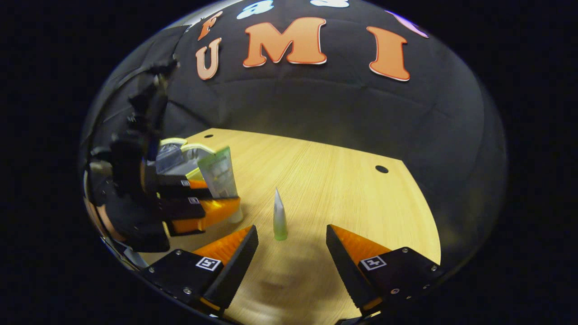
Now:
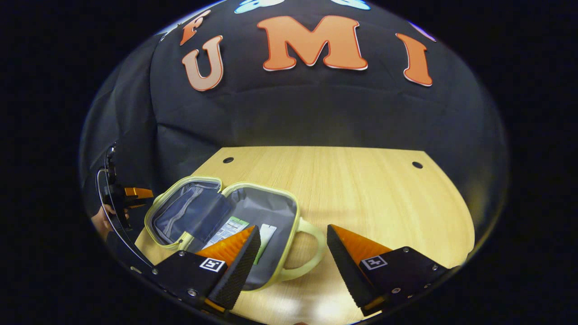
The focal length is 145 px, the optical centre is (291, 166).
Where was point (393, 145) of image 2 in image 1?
[358, 144]
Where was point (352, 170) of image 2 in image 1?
[295, 157]
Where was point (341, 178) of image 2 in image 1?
[279, 160]
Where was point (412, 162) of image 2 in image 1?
[377, 166]
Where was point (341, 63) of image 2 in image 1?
[301, 59]
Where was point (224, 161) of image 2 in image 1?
[205, 137]
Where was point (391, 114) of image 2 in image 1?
[353, 108]
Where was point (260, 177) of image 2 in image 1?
[219, 150]
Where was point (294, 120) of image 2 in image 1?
[262, 109]
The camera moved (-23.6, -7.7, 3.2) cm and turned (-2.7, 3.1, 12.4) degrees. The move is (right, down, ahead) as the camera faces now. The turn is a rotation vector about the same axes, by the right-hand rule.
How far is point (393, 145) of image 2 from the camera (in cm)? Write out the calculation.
Match in image 1: (358, 144)
Lens distortion: too large to triangulate
Depth ≈ 52.0 cm
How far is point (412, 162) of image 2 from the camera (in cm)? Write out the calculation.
Match in image 1: (377, 166)
Lens distortion: too large to triangulate
Depth ≈ 45.8 cm
